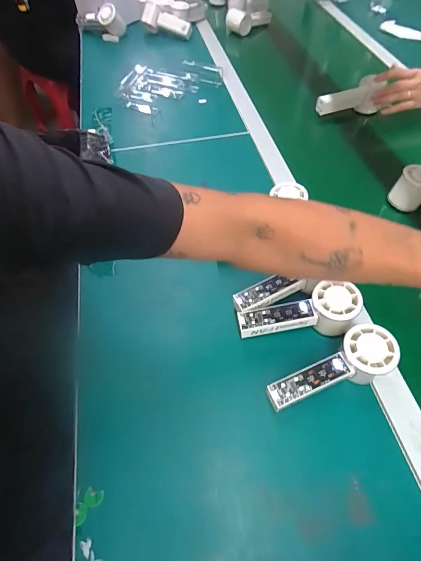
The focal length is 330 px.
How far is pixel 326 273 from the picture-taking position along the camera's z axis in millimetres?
318

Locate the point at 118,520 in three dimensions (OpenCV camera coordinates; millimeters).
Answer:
(-115, 299, 408)

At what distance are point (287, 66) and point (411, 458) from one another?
3.974 ft

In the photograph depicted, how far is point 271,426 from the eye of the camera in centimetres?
44.4

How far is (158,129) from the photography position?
2.317 feet

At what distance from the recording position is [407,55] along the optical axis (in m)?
1.050

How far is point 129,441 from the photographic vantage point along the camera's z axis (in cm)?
46.4

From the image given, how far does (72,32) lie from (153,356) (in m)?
1.093

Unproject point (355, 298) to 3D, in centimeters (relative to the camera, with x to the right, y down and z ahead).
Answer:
(17.5, 2.2, 39.4)

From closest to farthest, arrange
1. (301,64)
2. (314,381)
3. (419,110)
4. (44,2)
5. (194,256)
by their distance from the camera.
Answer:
(194,256) < (314,381) < (419,110) < (44,2) < (301,64)

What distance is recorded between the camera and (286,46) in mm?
1099

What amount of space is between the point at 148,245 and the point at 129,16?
1027 millimetres

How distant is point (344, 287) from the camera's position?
402 mm

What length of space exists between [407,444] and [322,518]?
0.411 feet

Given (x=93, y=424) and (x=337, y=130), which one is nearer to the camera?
(x=93, y=424)

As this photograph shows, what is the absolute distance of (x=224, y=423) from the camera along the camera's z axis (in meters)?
0.464

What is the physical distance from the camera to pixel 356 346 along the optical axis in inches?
14.41

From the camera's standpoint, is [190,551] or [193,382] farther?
[193,382]

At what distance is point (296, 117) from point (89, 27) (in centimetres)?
76.0

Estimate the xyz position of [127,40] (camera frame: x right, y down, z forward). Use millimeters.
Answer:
(-238, -693, 944)

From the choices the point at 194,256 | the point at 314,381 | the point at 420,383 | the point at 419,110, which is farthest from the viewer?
the point at 419,110

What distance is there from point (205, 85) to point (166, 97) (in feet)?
0.355

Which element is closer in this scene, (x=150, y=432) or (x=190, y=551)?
(x=190, y=551)
